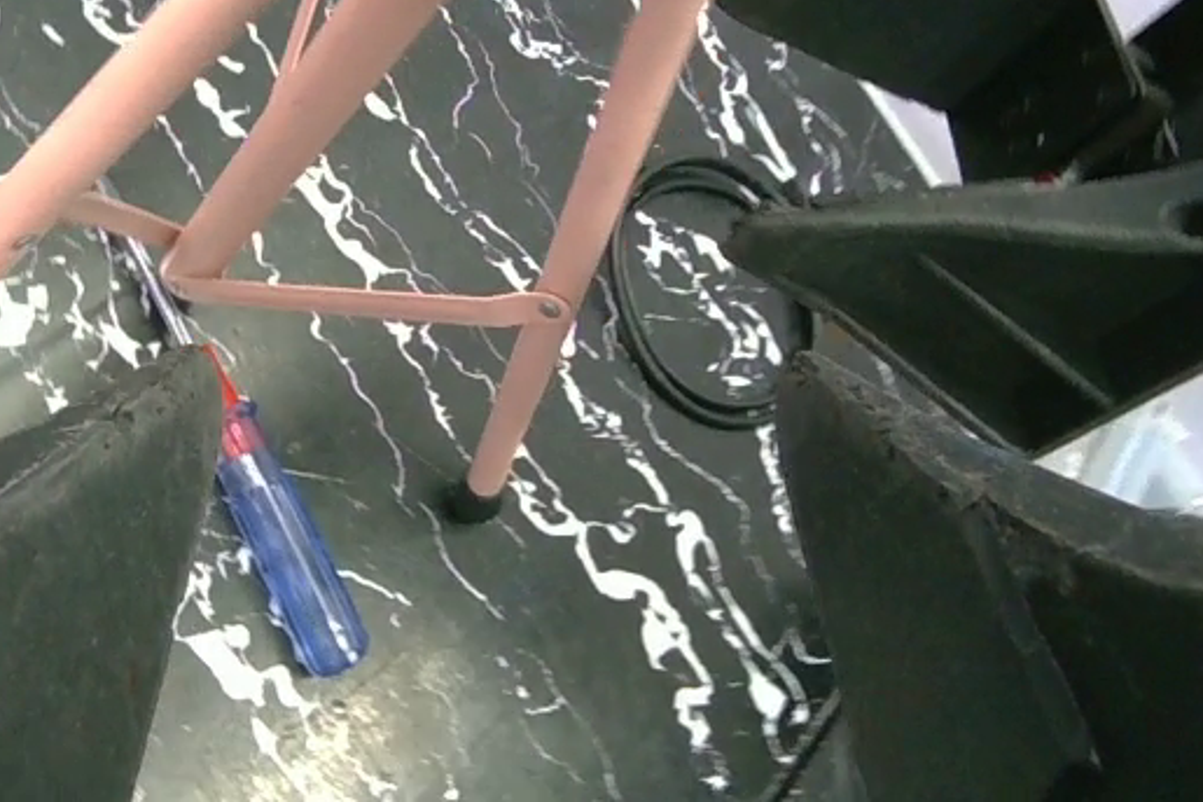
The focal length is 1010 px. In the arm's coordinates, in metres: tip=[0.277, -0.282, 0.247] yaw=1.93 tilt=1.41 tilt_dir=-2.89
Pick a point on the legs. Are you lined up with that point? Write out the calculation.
Legs: at (311, 78)
Where the gripper would land if it went straight down: (113, 597)
Gap right in the picture ≈ -0.009 m (measured parallel to the ground, though from here the point appears right of the landing spot)
Gap up in the picture ≈ 0.099 m
Picture right, in the arm's axes = (cos(yaw), sin(yaw)) = (cos(1.93), sin(1.93)) = (-0.352, 0.936)
Picture up, in the arm's axes = (-sin(yaw), cos(yaw)) = (-0.936, -0.352)
Move = gap right · picture right + gap up · picture up = -0.009 · (-0.352, 0.936) + 0.099 · (-0.936, -0.352) = (-0.089, -0.043) m
New position = tip + move = (0.277, -0.282) + (-0.089, -0.043) = (0.188, -0.325) m
Length of the move = √((-0.089)² + (-0.043)²) = 0.099 m
Lined up (within 0.02 m)? 0.099 ≥ 0.02, so no
